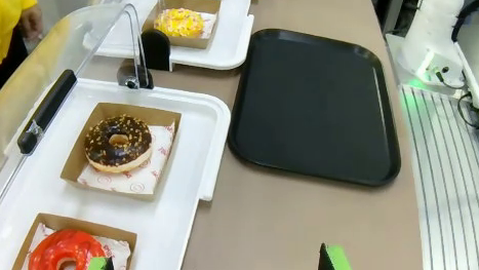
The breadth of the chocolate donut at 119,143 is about 9 cm.
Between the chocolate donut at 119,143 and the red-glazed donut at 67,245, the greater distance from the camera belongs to the chocolate donut.
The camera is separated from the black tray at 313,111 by 58 cm.
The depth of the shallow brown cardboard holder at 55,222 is 43 cm.
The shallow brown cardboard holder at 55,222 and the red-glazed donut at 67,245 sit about 5 cm from each other.
